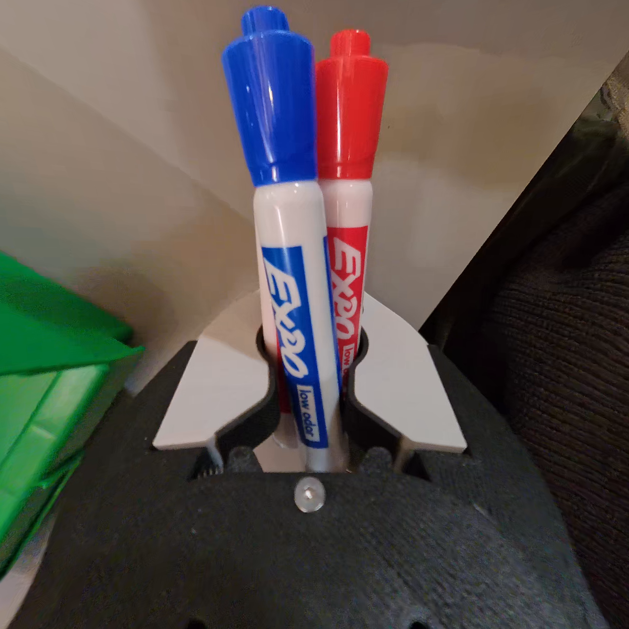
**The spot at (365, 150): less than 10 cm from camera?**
yes

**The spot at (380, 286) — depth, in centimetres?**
15.9 cm

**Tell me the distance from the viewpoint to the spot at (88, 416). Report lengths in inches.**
4.4 in

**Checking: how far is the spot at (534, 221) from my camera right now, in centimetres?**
20.0 cm

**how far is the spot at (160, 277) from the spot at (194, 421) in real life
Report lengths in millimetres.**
110 mm

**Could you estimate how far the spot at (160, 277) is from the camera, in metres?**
0.149 m

